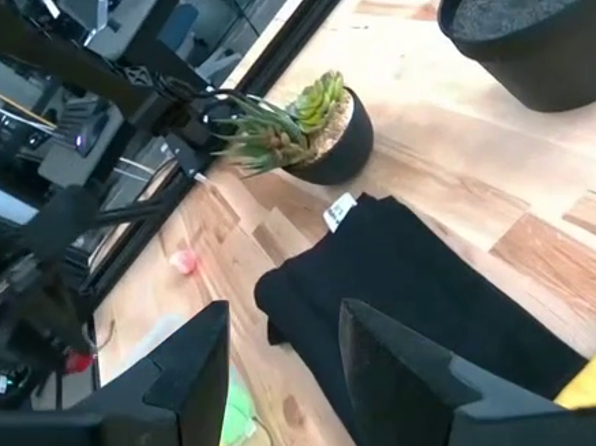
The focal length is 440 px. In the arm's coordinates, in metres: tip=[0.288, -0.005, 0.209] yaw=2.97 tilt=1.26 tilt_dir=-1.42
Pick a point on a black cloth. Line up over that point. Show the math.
Black cloth: at (381, 262)
Where the gripper would land: below the picture
Error right in the picture ~ -0.061 m
Error up in the picture ~ 0.179 m
Picture right, in the arm's axes = (cos(yaw), sin(yaw)) = (cos(2.97), sin(2.97)) = (-0.985, 0.171)
Picture up, in the arm's axes = (-sin(yaw), cos(yaw)) = (-0.171, -0.985)
Move = error right * picture right + error up * picture up = -0.061 * (-0.985, 0.171) + 0.179 * (-0.171, -0.985) = (0.029, -0.187) m
Goal = tip + move = (0.288, -0.005) + (0.029, -0.187) = (0.317, -0.192) m
Length of the move = sqrt(0.029**2 + (-0.187)**2) = 0.189 m
Lined up already (within 0.02 m)? 0.189 >= 0.02, so no
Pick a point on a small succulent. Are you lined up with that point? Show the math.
Small succulent: at (269, 139)
Where the gripper would land: below the picture
Error right in the picture ~ -0.097 m
Error up in the picture ~ 0.300 m
Picture right, in the arm's axes = (cos(yaw), sin(yaw)) = (cos(2.97), sin(2.97)) = (-0.985, 0.171)
Picture up, in the arm's axes = (-sin(yaw), cos(yaw)) = (-0.171, -0.985)
Move = error right * picture right + error up * picture up = -0.097 * (-0.985, 0.171) + 0.300 * (-0.171, -0.985) = (0.044, -0.312) m
Goal = tip + move = (0.288, -0.005) + (0.044, -0.312) = (0.332, -0.317) m
Length of the move = sqrt(0.044**2 + (-0.312)**2) = 0.315 m
Lined up (within 0.02 m)? 0.315 >= 0.02, so no
